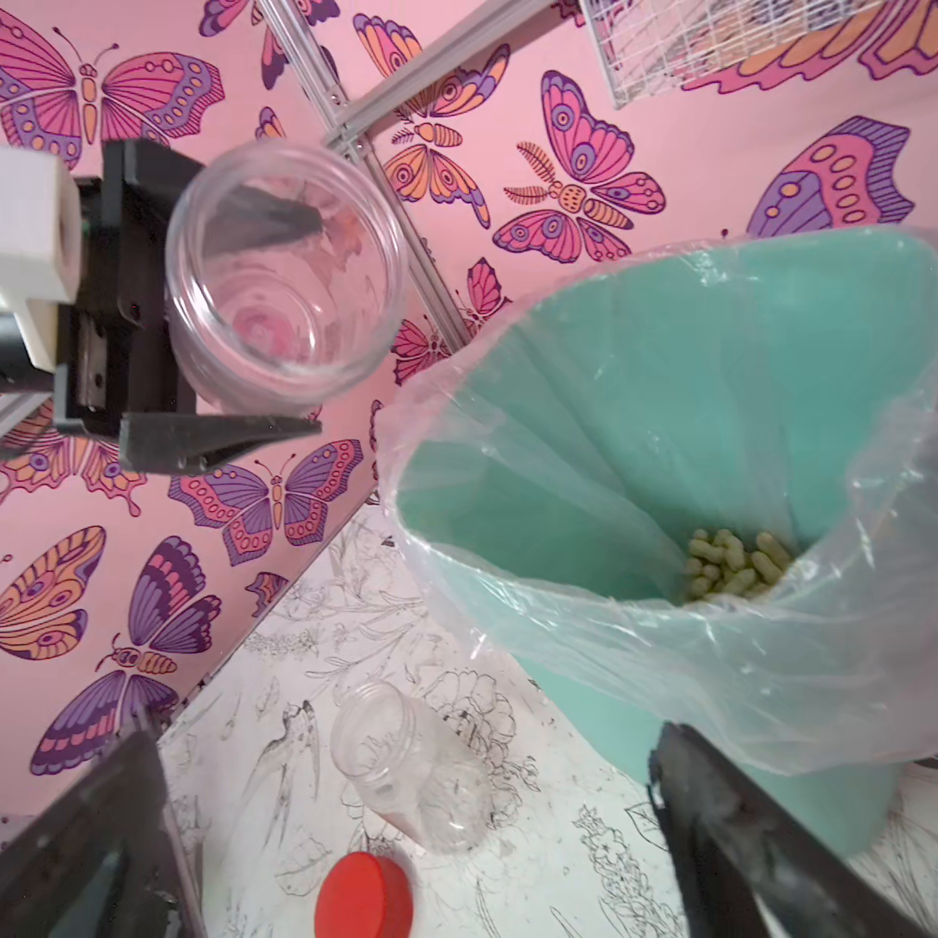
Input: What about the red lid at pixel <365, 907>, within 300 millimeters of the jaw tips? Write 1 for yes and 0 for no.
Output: 0
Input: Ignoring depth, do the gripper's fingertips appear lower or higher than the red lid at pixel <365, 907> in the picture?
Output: Higher
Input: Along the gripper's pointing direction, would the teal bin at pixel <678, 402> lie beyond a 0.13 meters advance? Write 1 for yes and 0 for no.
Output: 1
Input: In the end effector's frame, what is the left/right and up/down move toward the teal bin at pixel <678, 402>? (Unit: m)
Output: Right 0.181 meters, then down 0.039 meters
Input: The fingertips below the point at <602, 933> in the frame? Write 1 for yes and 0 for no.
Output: 0
